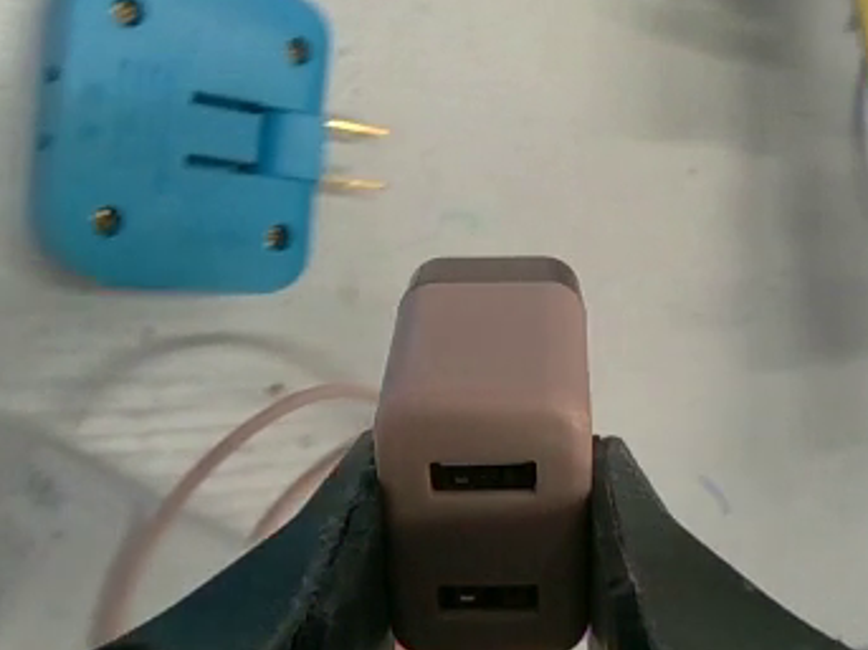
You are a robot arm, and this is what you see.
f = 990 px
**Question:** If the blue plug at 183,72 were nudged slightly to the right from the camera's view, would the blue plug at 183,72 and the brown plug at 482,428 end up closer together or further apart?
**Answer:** Closer together

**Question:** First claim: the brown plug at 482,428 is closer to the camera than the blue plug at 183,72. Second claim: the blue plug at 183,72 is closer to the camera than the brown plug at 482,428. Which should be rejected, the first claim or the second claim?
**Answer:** The second claim

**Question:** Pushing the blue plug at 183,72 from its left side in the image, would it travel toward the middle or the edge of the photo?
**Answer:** The middle

